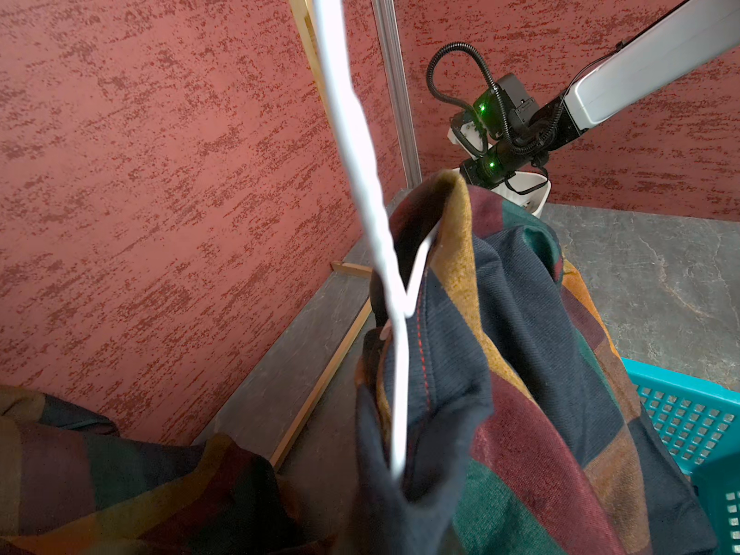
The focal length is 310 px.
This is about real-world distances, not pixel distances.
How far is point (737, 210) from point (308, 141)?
0.814 m

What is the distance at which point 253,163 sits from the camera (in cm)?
51.0

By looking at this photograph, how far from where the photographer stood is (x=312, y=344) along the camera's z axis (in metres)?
0.586

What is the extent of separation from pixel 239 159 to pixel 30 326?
0.299m

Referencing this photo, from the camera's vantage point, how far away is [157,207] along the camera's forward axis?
421mm

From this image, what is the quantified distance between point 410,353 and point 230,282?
19.39 inches

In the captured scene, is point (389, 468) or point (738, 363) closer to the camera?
point (389, 468)

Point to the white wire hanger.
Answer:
(371,192)

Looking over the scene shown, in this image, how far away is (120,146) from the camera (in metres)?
0.379

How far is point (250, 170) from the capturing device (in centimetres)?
51.0

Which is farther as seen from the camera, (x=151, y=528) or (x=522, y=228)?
(x=151, y=528)

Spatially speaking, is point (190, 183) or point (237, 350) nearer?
point (190, 183)

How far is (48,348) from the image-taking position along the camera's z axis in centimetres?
37.3

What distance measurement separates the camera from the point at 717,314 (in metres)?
0.415

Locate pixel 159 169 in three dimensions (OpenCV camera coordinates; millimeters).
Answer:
(-262, -127, 414)

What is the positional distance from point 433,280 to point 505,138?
472mm

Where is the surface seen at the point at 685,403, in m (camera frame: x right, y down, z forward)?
(0.313, 0.117, 0.284)

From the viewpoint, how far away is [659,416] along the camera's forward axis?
0.305 meters
